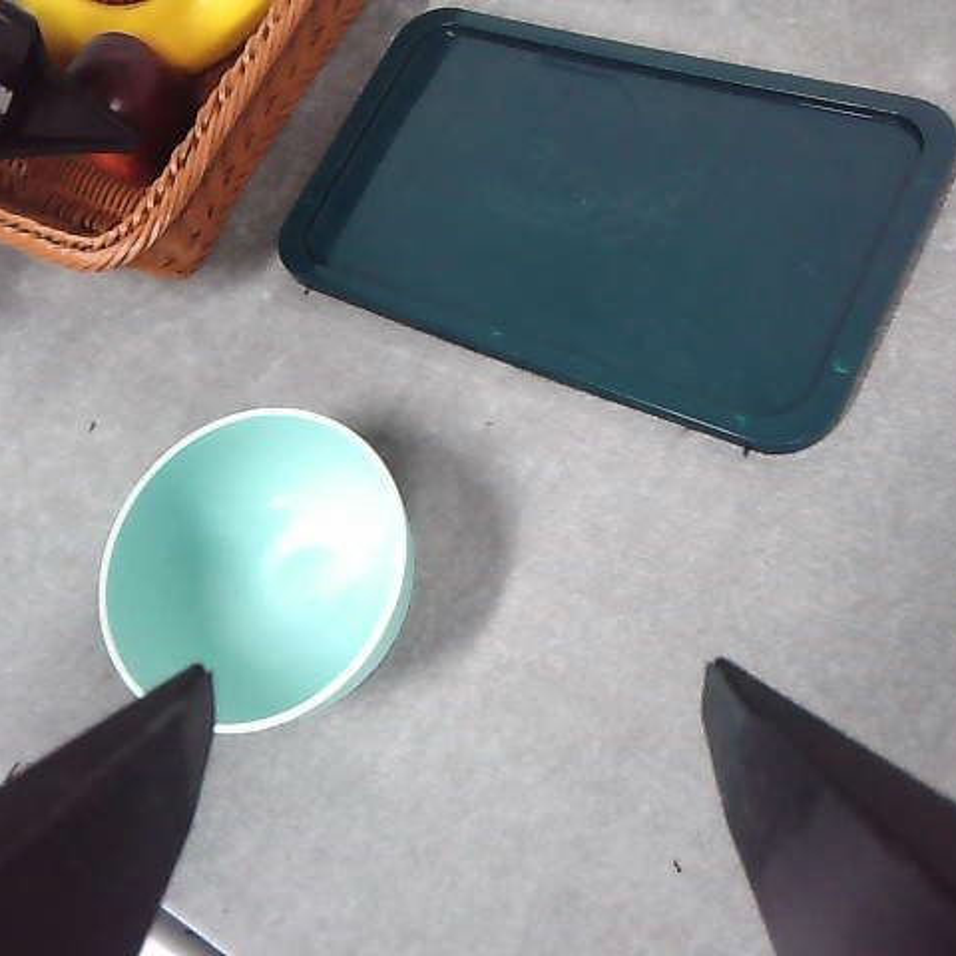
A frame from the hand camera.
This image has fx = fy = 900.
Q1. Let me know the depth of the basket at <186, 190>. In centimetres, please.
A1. It's 38.9 cm away.

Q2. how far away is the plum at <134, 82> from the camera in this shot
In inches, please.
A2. Maybe 16.9 in.

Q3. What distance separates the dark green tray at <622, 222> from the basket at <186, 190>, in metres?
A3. Best guess: 0.189 m.

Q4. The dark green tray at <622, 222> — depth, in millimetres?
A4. Close to 388 mm.

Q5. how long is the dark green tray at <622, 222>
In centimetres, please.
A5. Around 27.0 cm long.

